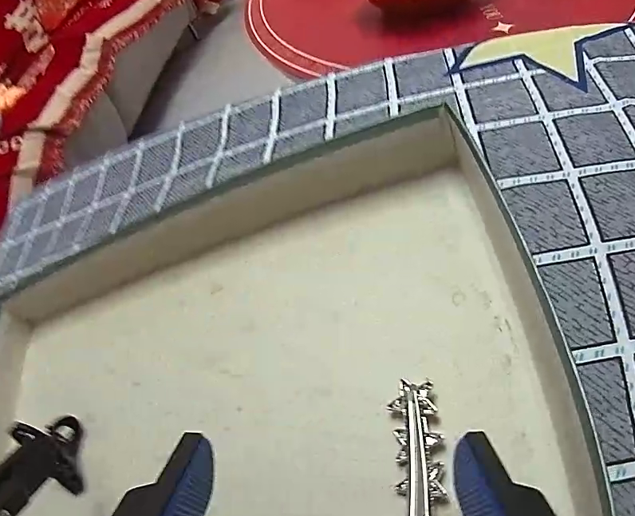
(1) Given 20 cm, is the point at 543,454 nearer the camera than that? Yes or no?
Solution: yes
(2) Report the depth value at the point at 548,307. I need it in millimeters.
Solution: 131 mm or so.
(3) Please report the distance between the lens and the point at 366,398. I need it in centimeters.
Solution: Close to 17.2 cm.
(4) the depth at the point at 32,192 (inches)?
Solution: Depth: 16.5 in.
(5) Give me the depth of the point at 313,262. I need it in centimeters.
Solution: The depth is 22.0 cm.
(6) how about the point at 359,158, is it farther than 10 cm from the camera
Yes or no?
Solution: yes
